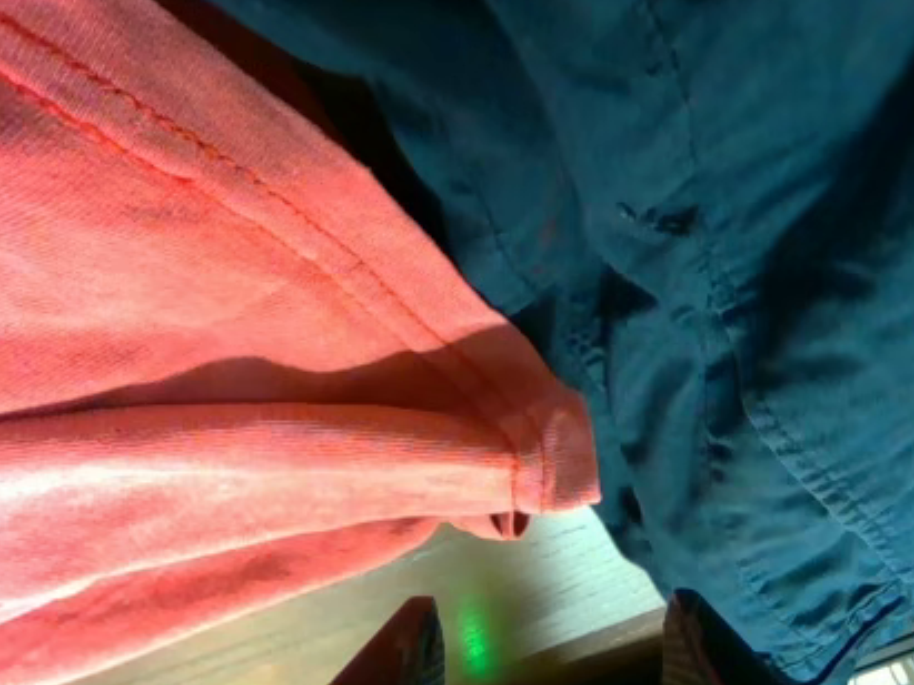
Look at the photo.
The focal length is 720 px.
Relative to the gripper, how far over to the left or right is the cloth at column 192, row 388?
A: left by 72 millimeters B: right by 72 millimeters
A: left by 72 millimeters
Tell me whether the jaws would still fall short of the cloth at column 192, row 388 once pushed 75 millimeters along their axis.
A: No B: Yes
A: No
